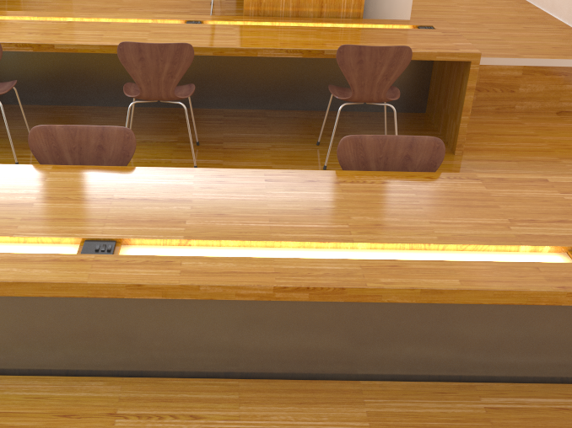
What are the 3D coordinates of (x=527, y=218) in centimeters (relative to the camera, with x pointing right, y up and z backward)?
(75, -2, -240)

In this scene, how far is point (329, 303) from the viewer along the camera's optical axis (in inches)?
79.3

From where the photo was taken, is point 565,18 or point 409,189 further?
point 565,18

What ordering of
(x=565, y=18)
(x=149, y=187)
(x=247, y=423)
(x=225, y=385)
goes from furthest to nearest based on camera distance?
(x=565, y=18) → (x=149, y=187) → (x=225, y=385) → (x=247, y=423)

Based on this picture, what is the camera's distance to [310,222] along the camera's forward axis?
2292 mm

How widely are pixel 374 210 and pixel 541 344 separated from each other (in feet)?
2.06

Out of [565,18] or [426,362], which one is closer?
[426,362]

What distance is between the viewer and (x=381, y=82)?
398 cm

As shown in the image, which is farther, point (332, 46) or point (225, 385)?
point (332, 46)

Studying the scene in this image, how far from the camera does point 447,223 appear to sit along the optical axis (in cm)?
234

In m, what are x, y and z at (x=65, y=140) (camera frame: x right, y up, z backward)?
(-0.80, 0.27, -2.68)

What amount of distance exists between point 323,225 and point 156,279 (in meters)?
0.58

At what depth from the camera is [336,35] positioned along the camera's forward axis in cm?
439

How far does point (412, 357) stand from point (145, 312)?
0.76 m

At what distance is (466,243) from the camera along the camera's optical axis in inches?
87.9

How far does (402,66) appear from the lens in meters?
3.95

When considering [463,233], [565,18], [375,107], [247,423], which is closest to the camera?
[247,423]

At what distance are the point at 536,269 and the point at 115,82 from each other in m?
3.42

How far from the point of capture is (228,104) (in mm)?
4976

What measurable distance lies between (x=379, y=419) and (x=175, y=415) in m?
0.54

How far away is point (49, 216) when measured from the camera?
223cm

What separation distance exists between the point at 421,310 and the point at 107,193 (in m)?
1.06

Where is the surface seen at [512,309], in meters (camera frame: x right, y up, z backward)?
(0.61, -0.26, -2.06)
